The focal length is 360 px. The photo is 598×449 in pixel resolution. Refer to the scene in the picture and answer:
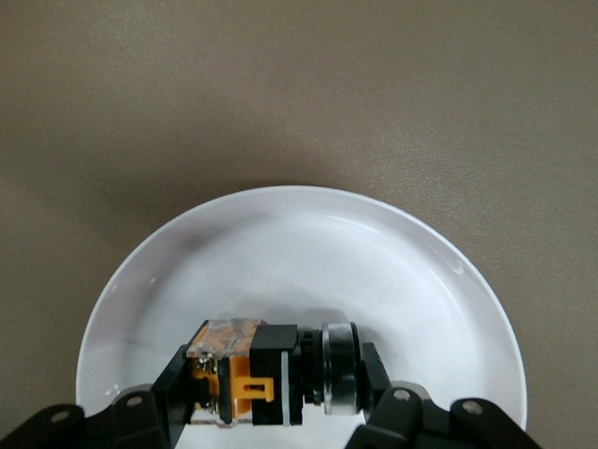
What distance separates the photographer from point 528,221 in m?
0.15

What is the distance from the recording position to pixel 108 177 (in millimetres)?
160

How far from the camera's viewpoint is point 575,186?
0.15m

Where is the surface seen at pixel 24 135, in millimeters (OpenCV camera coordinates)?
(-123, -41, 160)

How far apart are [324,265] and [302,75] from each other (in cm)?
8.1

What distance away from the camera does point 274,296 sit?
0.512 feet

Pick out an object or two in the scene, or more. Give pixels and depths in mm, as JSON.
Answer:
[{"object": "white plate", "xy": [299, 253], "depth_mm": 153}, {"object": "orange switch", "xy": [252, 383], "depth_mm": 124}]

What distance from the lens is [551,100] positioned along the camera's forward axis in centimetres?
14.8

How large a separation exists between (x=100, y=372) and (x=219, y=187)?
0.10 m

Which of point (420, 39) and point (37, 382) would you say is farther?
point (37, 382)

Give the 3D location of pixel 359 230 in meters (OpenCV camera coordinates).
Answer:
(0.024, 0.002, 0.149)

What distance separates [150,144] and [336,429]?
151 millimetres

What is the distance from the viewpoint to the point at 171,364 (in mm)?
136

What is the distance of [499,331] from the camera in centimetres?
14.2

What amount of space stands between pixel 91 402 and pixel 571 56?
0.811 feet

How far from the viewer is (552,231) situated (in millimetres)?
153
